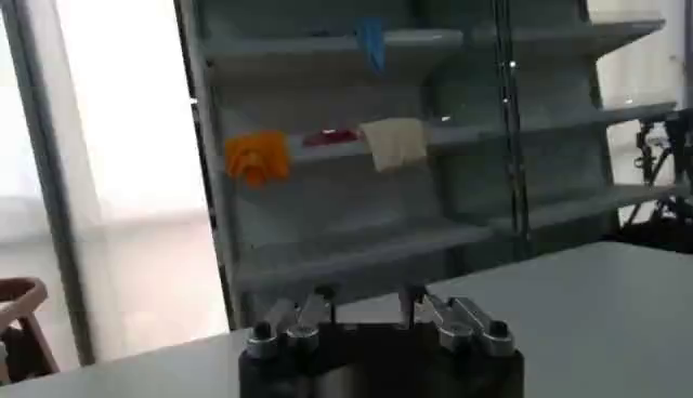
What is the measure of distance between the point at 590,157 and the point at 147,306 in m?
2.25

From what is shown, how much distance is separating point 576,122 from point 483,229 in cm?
59.7

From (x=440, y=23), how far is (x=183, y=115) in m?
1.13

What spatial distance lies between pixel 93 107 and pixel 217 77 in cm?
63.0

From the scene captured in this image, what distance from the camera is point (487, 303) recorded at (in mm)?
532

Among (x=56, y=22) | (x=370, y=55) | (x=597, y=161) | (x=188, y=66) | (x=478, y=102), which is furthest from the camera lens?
(x=597, y=161)

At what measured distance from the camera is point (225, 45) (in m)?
1.08

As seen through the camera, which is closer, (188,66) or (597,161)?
(188,66)

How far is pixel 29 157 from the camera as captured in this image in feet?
4.77

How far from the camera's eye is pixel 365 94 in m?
1.55

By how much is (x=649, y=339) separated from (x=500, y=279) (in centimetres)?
23.8

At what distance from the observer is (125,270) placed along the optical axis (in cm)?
153.2

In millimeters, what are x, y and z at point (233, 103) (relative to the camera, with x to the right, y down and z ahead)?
(-454, -398, 1415)

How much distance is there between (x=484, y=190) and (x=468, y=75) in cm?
47.5

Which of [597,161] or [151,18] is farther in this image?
[597,161]

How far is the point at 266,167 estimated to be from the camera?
41.78 inches

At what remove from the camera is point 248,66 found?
3.934ft

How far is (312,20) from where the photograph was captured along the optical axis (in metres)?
1.49

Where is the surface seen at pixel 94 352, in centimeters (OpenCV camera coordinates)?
(-108.9, 64.1, 152.5)

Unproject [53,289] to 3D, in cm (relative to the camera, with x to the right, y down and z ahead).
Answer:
(-124.1, 36.3, 149.5)

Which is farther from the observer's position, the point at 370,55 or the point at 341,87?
the point at 341,87

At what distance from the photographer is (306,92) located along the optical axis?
4.882 feet

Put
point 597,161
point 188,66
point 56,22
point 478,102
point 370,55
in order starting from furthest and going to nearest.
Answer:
point 597,161
point 56,22
point 478,102
point 370,55
point 188,66
